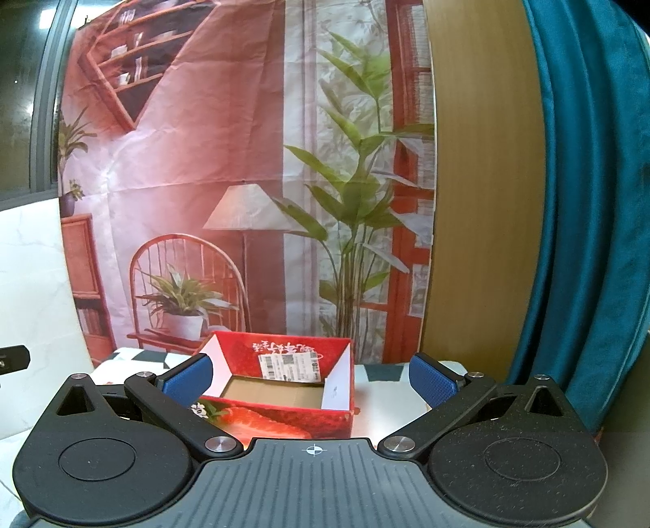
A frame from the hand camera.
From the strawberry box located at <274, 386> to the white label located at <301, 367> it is 7.8 centimetres.
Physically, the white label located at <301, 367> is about 13.1 centimetres in length.
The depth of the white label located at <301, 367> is 64.9 centimetres.
